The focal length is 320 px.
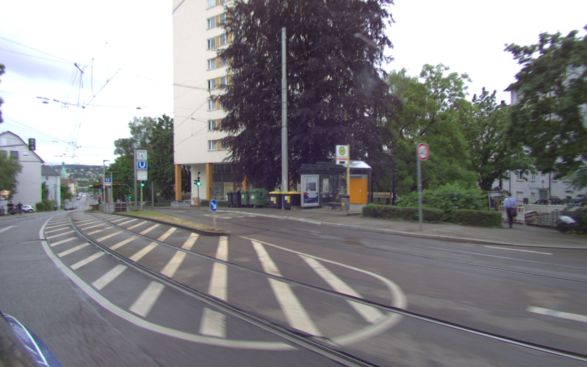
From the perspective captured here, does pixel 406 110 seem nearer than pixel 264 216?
No

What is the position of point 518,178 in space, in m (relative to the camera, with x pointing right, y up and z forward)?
(32.23, 0.67, 46.85)

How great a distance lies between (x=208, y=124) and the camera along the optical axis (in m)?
43.8

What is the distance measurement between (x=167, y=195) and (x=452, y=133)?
51384 mm

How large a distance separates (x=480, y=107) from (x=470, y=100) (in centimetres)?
643

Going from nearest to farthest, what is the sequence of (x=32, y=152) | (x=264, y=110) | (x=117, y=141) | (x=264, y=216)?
(x=264, y=216) < (x=264, y=110) < (x=117, y=141) < (x=32, y=152)

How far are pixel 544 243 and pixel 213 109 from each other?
39986 mm

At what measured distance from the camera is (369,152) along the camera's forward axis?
85.3 feet

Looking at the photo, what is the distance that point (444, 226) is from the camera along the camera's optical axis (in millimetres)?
11134

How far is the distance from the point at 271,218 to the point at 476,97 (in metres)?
26.9

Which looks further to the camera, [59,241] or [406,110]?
[406,110]

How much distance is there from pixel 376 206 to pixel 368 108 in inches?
476

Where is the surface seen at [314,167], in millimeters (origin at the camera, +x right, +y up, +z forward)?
(1359, 995, 21034)

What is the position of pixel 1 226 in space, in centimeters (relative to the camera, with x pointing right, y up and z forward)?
(-1141, -163, 1261)

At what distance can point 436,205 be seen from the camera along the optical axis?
1346 cm

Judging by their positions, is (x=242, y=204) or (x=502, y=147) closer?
(x=242, y=204)

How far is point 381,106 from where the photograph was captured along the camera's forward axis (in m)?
25.8

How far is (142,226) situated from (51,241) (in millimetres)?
3301

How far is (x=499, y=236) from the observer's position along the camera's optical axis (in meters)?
9.80

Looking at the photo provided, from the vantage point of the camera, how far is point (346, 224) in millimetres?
12723

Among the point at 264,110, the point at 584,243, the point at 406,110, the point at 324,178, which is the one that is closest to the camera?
the point at 584,243

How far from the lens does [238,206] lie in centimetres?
2260

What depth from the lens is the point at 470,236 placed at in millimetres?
10000
